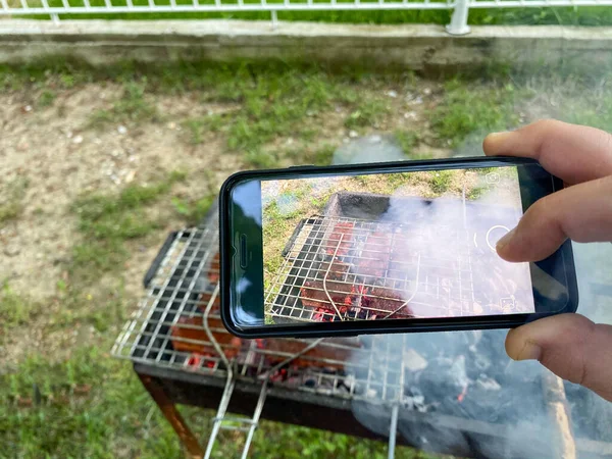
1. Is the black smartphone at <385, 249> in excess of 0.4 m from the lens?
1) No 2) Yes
1)
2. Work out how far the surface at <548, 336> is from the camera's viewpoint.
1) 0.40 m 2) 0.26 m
2)
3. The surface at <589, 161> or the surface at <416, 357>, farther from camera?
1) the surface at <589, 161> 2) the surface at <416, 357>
2)
